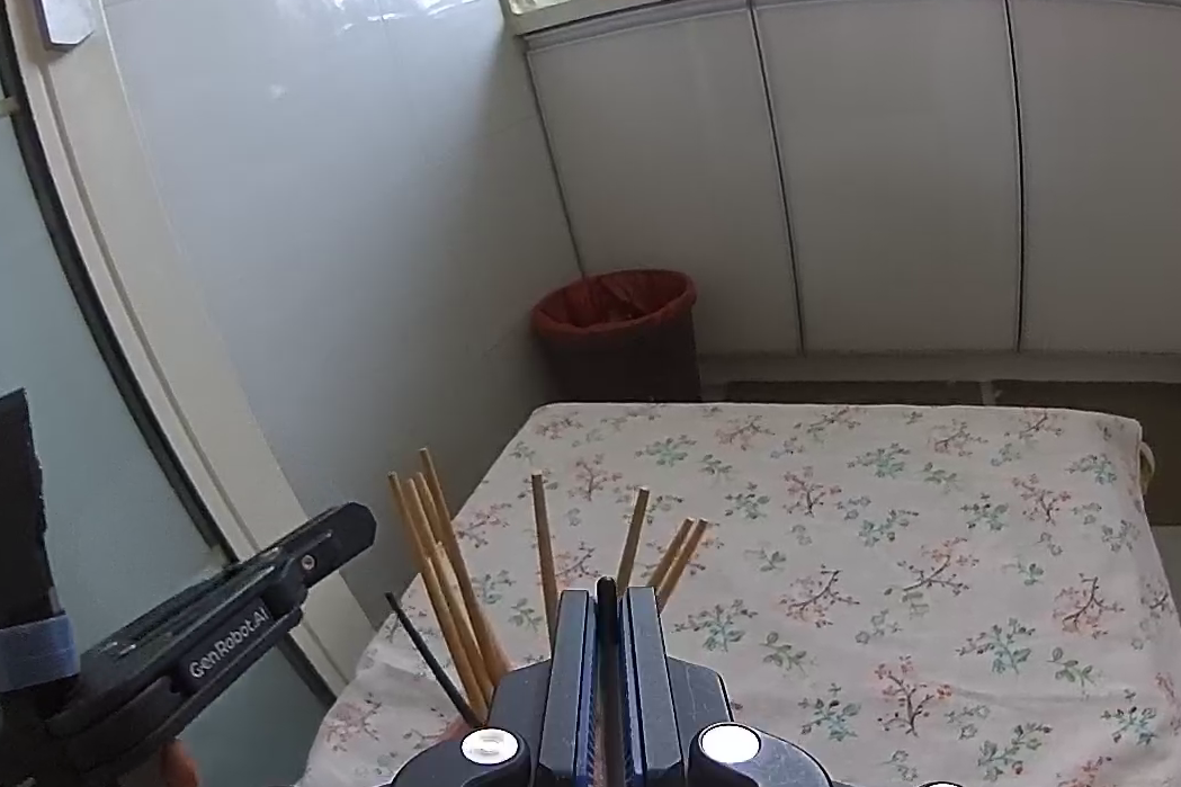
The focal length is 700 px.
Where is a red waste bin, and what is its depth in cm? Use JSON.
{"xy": [616, 334], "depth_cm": 98.2}
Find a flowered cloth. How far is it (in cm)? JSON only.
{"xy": [916, 593], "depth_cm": 45.3}
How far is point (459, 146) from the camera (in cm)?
92.1
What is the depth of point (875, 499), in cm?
54.2
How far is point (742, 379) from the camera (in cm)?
130.1
